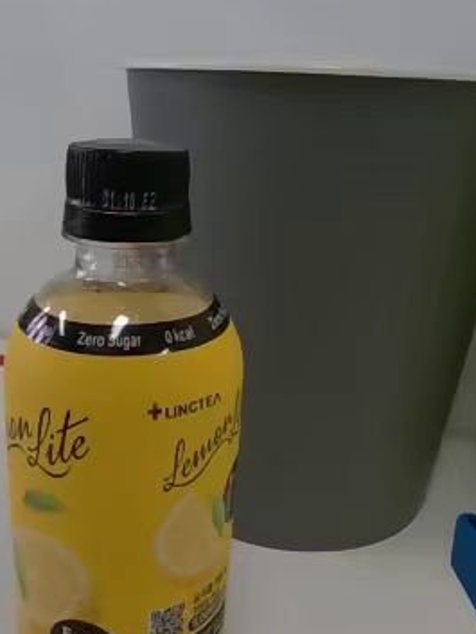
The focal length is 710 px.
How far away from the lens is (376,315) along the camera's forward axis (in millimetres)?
305

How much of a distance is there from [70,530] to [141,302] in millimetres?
59

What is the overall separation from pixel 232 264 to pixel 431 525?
19.2cm

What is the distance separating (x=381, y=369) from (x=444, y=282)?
46mm

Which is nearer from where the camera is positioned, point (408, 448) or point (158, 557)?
point (158, 557)

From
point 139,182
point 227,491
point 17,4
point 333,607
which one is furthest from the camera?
point 17,4

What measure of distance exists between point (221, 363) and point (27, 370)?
0.046 metres

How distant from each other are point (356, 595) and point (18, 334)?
23.0 centimetres

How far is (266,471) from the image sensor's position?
0.337m

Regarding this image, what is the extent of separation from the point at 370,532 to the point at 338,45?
0.909 feet

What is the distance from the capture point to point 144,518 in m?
0.167

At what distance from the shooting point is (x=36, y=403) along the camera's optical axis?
161mm

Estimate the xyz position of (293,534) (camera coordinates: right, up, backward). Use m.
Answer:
(0.027, -0.108, -0.350)

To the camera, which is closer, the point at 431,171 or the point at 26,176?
the point at 431,171

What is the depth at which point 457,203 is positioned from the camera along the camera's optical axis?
0.294m

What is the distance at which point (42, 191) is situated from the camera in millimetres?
548

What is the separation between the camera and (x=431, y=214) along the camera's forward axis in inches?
11.43

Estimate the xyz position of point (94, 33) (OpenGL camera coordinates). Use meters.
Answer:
(-0.100, 0.196, -0.485)

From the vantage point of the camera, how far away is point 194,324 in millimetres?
167

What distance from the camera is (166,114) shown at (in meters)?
0.292

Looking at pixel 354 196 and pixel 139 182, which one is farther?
pixel 354 196

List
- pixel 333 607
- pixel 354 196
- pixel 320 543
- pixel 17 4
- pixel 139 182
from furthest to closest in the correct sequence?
pixel 17 4
pixel 320 543
pixel 333 607
pixel 354 196
pixel 139 182

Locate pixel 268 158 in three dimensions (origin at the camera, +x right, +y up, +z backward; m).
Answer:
(0.011, 0.061, -0.276)
